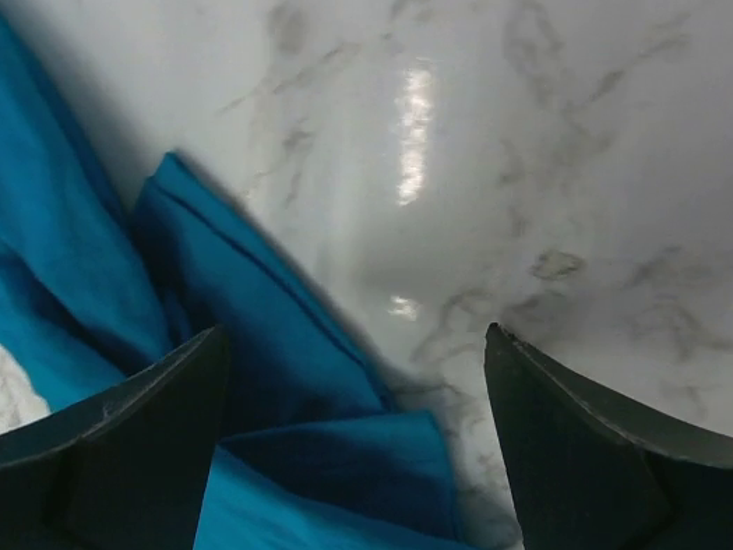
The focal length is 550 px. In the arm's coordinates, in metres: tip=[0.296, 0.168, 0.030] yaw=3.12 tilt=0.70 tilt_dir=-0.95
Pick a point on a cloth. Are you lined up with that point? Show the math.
Cloth: pixel (358, 457)
Going straight down, the gripper lands at: (384, 317)
Error right in the picture ≈ -0.004 m
Error up in the picture ≈ -0.044 m
Picture right, in the arm's axes = (cos(yaw), sin(yaw)) = (cos(3.12), sin(3.12)) = (-1.000, 0.022)
Picture up, in the arm's axes = (-sin(yaw), cos(yaw)) = (-0.022, -1.000)
Move = error right × picture right + error up × picture up = -0.004 × (-1.000, 0.022) + (-0.044) × (-0.022, -1.000) = (0.005, 0.044) m
Target = tip + move = (0.296, 0.168) + (0.005, 0.044) = (0.301, 0.212) m
Length of the move = √(0.005² + 0.044²) = 0.044 m
Lined up (within 0.02 m)? 0.044 ≥ 0.02, so no
